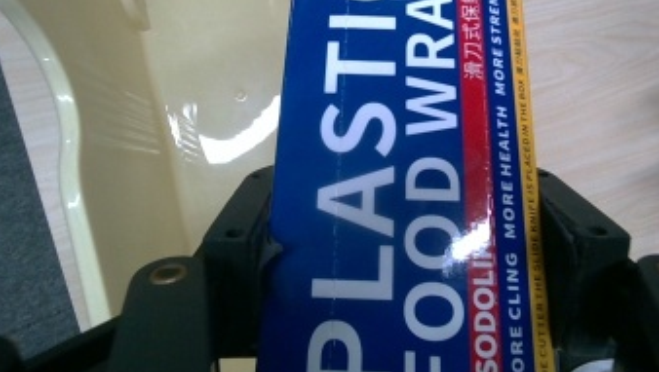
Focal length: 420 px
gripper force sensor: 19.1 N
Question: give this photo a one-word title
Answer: packaging

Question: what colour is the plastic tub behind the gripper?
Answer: cream or pale yellow

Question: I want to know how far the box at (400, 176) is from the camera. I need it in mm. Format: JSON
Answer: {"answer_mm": 86}

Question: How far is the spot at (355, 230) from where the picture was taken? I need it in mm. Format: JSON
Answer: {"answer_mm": 83}

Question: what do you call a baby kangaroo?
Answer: a joey

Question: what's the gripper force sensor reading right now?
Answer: 19.1 N

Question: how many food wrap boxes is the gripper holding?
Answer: just one

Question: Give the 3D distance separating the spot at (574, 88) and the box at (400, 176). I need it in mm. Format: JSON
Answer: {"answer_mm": 406}

